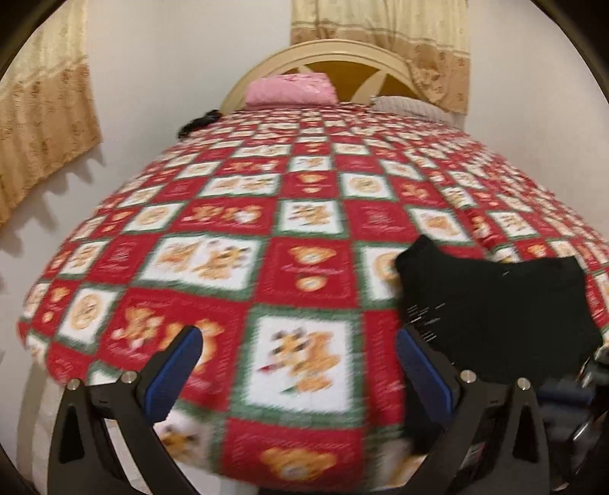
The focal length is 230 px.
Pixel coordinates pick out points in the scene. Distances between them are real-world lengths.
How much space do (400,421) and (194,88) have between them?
2.24m

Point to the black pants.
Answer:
(491,305)

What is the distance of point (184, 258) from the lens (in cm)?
24.9

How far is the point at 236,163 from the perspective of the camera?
0.48 metres

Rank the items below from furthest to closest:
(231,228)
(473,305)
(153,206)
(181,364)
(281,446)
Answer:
(153,206), (231,228), (473,305), (281,446), (181,364)

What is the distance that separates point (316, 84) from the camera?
3.898ft

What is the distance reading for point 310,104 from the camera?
1.19 meters

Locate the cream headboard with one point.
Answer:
(343,53)

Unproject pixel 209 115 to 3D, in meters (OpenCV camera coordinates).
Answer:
(-0.705, -1.145, 1.511)

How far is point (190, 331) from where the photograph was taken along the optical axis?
0.10m

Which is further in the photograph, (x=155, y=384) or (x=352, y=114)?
(x=352, y=114)

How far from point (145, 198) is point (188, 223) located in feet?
0.60

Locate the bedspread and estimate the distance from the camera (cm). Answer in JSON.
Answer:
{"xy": [244, 213], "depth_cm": 31.6}

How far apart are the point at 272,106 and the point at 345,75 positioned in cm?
69.4

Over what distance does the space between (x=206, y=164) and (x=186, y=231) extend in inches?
10.93

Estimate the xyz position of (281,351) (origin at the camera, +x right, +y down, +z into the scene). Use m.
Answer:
(-0.013, 0.071, 0.169)

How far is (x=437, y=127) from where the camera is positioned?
1012 millimetres

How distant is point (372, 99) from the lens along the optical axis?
138.8 centimetres

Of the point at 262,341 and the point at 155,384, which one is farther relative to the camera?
the point at 262,341

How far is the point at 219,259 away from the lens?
0.809 ft
